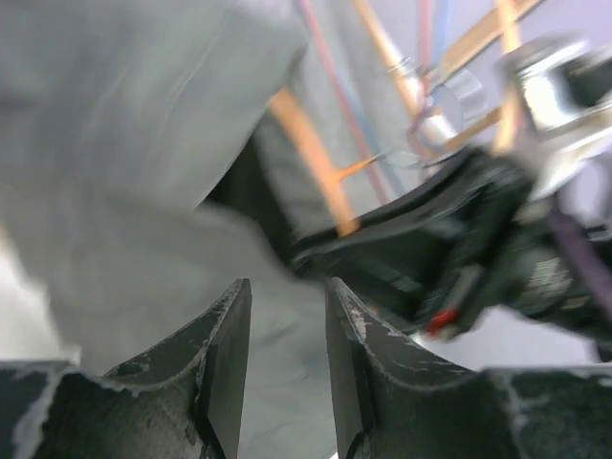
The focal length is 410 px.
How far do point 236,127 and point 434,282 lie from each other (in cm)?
13.3

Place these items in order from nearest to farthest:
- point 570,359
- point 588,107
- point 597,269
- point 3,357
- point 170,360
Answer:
point 170,360 → point 588,107 → point 597,269 → point 3,357 → point 570,359

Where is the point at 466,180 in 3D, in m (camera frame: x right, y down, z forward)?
(0.078, -0.024, 0.203)

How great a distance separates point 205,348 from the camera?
0.269ft

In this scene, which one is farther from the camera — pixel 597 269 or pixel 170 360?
pixel 597 269

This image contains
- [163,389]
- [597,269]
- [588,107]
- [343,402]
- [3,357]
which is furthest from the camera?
[3,357]

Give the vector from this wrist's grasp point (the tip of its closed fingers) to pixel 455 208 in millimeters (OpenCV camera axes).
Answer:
(80, -29, 55)

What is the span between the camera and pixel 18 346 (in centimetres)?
43.6

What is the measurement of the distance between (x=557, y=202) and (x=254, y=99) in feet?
0.515

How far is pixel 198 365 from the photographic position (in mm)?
72

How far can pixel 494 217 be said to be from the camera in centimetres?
19.9

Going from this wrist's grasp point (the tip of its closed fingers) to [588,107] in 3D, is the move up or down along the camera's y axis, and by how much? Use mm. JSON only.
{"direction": "up", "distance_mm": 72}

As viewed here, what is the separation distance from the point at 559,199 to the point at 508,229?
1.18 inches

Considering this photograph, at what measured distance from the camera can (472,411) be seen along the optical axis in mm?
37

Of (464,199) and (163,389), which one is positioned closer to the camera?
(163,389)

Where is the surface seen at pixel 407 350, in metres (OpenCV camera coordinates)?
(0.020, 0.024, 0.083)

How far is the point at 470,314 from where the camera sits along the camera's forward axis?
0.705 feet

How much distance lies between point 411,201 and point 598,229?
0.095 m

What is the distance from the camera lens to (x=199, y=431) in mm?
65

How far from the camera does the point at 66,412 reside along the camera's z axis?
0.033 metres

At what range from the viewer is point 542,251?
20.7cm

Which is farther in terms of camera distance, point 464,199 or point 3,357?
point 3,357

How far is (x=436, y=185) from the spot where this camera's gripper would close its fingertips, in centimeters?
11.7

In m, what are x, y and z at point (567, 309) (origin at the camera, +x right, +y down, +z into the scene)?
(0.135, 0.041, 0.216)

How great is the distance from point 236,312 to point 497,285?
5.92 inches

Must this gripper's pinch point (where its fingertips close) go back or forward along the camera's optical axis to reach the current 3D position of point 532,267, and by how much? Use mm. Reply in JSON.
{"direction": "forward", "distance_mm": 59}

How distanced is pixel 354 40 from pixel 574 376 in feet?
1.562
